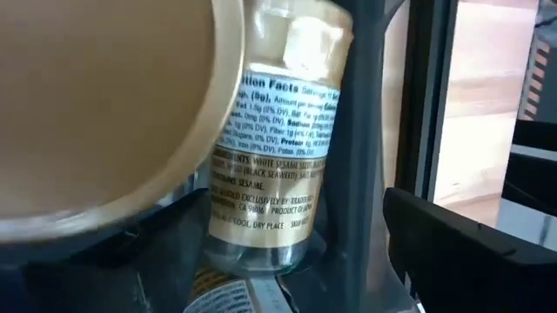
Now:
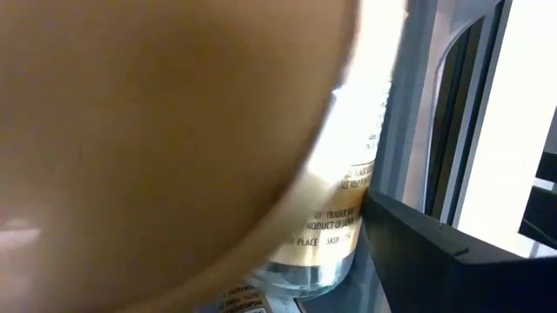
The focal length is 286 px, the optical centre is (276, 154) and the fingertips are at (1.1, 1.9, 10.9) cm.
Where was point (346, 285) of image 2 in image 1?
[329, 254]
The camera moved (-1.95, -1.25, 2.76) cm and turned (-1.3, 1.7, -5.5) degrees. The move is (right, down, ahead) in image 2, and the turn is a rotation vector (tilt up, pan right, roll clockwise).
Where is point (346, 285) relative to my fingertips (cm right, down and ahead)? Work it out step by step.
Match in image 1: (329, 254)
Lens distortion: small
Corrected for the turn = (329, 254) rotated by (1.3, -1.7, 5.5) degrees = (311, 250)
Parallax in x = 311 - 346 = -35 px
Pixels from centre = 311 - 276 = 35 px
Depth = (focal length × move right - pixels from centre × move ahead) / parallax = (286 × (-1.95) - 35 × 2.76) / (-35) = (-557.7 - 96.6) / (-35) = -654.3 / (-35) = 18.7 cm
Right of the camera = (x - centre x) × depth / focal length = (346 - 276) × 18.7 / 286 = 4.6 cm
Down from the camera = (y - centre y) × depth / focal length = (285 - 154) × 18.7 / 286 = 8.6 cm
From the fingertips = (right, down, depth) - fingertips = (4.6, 8.6, 18.7) - (1.1, 1.9, 10.9) = (3.5, 6.7, 7.8) cm
Would closing now pinch that exact spot? no
